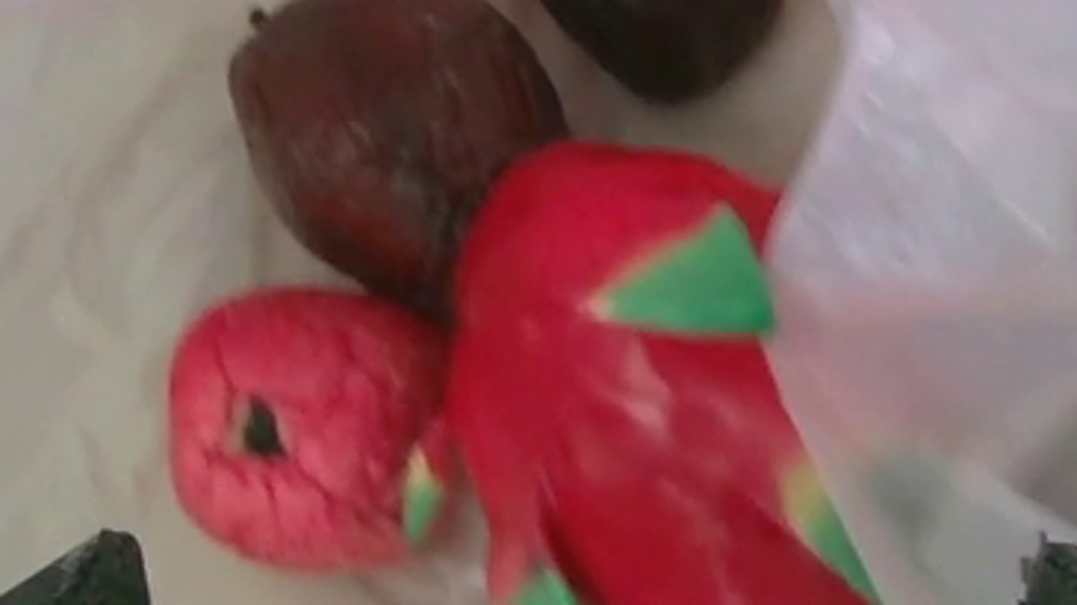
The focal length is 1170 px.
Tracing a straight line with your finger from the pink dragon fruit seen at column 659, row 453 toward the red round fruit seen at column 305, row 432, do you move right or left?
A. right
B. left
B
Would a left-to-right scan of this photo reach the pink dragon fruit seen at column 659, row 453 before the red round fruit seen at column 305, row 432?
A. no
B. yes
A
